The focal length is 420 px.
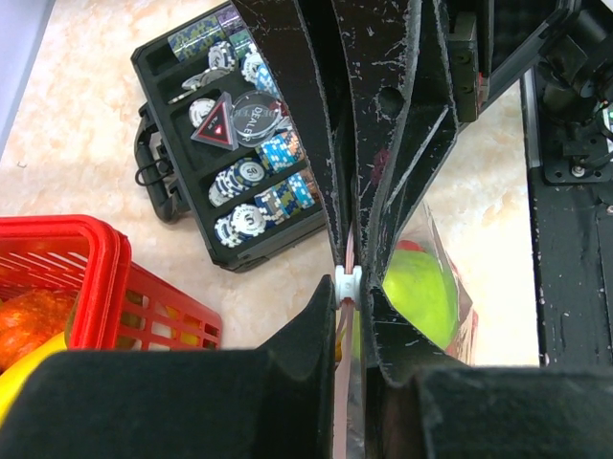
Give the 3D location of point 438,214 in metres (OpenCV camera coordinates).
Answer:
(0.148, -0.017, 0.453)

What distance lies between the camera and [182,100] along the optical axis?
20.40 inches

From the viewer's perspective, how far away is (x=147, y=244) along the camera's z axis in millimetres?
529

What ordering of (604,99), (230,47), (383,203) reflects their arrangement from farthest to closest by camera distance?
(230,47), (604,99), (383,203)

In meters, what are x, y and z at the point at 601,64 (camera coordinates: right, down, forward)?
(0.248, -0.139, 0.320)

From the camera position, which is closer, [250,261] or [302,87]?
[302,87]

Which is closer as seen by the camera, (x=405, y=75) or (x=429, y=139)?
(x=405, y=75)

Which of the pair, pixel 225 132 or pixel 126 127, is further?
pixel 126 127

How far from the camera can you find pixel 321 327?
9.6 cm

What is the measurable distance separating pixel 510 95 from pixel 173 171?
41.8cm

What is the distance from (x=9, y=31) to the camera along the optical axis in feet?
2.202

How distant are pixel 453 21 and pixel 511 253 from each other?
0.352 m

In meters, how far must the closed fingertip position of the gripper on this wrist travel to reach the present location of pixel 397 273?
0.076

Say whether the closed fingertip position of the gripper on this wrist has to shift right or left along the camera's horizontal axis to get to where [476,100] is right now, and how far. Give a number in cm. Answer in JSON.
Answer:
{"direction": "right", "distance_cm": 4.7}

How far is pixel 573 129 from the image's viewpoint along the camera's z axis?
0.424 m

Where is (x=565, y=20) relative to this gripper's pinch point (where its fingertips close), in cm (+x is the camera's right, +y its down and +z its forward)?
(19.3, -18.9, 16.3)

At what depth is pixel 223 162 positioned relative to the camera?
1.565 ft

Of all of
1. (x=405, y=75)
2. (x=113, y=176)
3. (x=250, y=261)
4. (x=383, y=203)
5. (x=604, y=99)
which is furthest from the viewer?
(x=113, y=176)

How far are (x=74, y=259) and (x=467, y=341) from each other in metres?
0.354

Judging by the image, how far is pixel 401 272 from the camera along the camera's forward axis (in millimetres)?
217

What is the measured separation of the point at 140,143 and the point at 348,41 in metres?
0.494

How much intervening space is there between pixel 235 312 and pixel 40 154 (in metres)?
0.378

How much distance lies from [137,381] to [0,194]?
2.310 ft

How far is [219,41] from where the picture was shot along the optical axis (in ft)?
1.707

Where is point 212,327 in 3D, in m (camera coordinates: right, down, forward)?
(-0.096, 0.101, 0.438)

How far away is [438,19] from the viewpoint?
0.107 meters

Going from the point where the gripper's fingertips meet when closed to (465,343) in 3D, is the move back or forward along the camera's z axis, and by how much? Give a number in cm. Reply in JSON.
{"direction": "forward", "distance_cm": 25.9}
